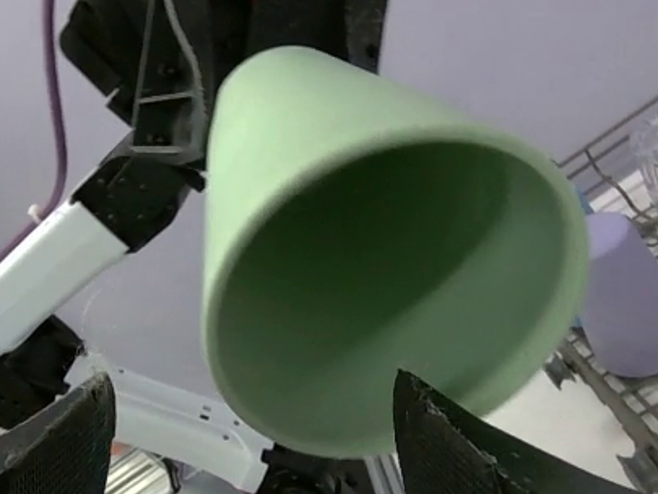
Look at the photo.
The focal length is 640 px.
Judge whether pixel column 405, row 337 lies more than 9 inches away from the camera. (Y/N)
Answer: N
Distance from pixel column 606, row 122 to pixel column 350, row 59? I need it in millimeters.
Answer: 653 millimeters
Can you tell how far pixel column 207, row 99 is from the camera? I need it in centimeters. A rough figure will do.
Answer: 23 centimeters
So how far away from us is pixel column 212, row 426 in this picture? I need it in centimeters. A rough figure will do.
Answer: 54 centimeters
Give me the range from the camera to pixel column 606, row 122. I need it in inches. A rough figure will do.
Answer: 33 inches
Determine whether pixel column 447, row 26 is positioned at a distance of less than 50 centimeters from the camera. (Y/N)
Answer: N
